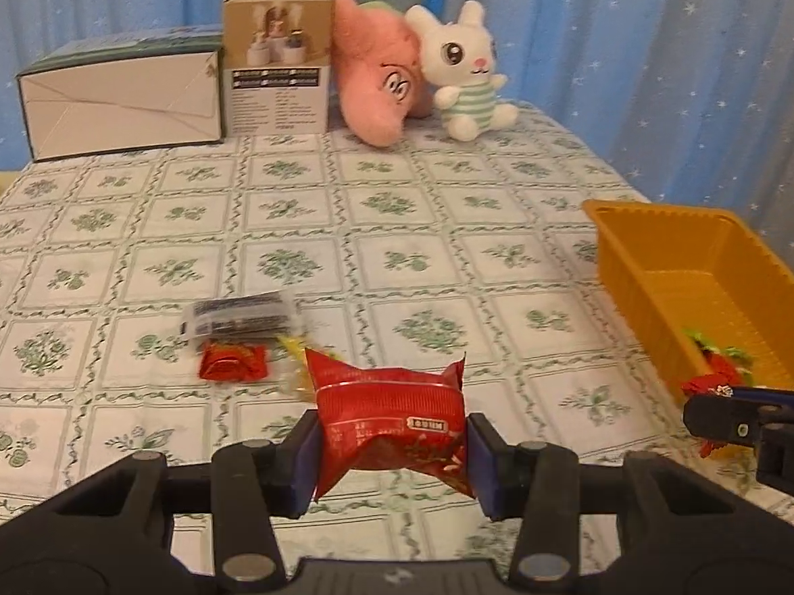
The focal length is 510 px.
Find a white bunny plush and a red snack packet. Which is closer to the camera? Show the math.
White bunny plush: pixel (457, 52), depth ≈ 57.9 cm
Red snack packet: pixel (382, 417), depth ≈ 13.6 cm
Compare the depths: 13.6 < 57.9
Closer: red snack packet
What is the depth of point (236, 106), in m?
0.584
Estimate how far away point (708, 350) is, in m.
0.342
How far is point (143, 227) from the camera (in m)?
0.435
